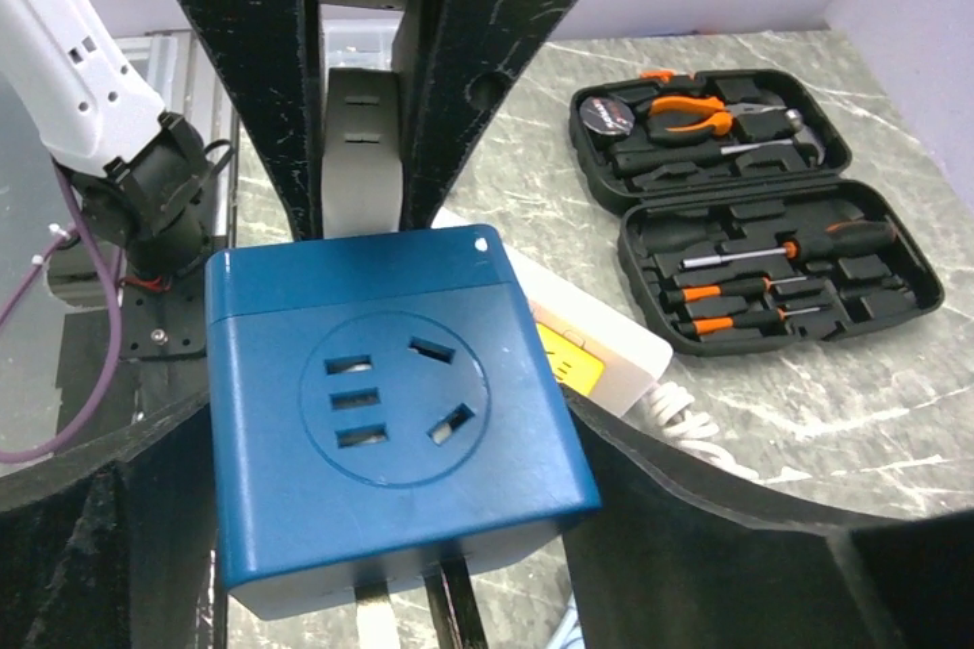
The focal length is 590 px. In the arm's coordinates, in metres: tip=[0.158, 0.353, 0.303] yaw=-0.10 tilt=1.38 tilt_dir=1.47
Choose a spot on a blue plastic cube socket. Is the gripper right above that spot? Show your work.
Blue plastic cube socket: pixel (395, 406)
Where the gripper would land: (390, 557)
Offset right in the image ≈ 0.001 m
Offset up in the image ≈ -0.022 m (measured in the arm's xy plane; from this camera angle, the point appears above the landing spot)
Image right, in the arm's axes = (cos(yaw), sin(yaw)) = (cos(-0.10), sin(-0.10)) = (0.995, -0.100)
Image up, in the arm's axes = (-sin(yaw), cos(yaw)) = (0.100, 0.995)
Move = offset right × image right + offset up × image up = 0.001 × (0.995, -0.100) + (-0.022) × (0.100, 0.995) = (-0.001, -0.022) m
New position = tip + move = (0.158, 0.353) + (-0.001, -0.022) = (0.157, 0.331) m
Length of the move = √((-0.001)² + (-0.022)²) = 0.022 m
Lined up (within 0.02 m)? 0.022 ≥ 0.02, so no
